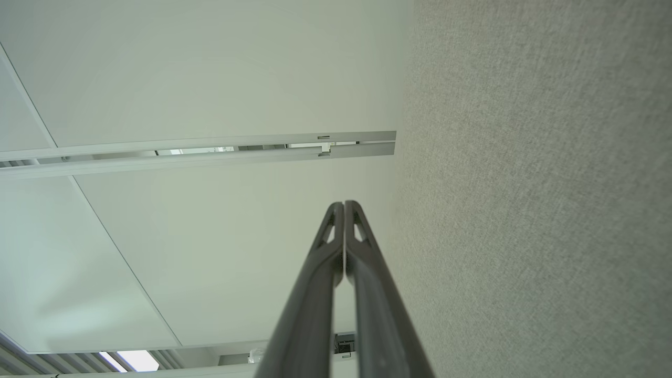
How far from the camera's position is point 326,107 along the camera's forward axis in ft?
2.37

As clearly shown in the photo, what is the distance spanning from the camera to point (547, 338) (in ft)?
0.49

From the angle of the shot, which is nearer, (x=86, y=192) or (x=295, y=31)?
(x=295, y=31)

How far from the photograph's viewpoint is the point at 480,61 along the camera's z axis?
7.75 inches

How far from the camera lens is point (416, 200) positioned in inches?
13.27

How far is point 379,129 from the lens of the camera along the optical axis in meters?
0.77

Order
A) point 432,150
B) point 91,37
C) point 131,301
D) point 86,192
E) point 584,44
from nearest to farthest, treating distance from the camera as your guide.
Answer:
1. point 584,44
2. point 432,150
3. point 91,37
4. point 86,192
5. point 131,301

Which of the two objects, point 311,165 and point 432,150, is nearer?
point 432,150

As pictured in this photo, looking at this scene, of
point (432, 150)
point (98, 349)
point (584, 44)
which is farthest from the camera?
point (98, 349)

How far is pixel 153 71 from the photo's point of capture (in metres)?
0.64

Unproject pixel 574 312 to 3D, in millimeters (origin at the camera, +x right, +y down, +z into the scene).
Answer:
(130, 69, 134)

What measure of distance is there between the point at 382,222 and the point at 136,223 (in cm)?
86.8

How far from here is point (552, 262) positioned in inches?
5.74

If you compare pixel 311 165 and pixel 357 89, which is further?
pixel 311 165

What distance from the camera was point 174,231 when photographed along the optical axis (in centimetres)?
90.5

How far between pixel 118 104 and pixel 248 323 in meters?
1.04

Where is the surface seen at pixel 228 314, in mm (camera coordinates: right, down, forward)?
(-495, 588, 1171)

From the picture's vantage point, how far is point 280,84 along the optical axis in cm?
68.2

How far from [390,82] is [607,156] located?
646 mm

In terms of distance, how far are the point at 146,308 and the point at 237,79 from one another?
1.08m

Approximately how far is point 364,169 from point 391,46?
1.164 ft

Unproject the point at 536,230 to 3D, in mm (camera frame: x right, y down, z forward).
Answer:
(124, 27, 155)

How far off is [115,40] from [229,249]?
0.71 meters
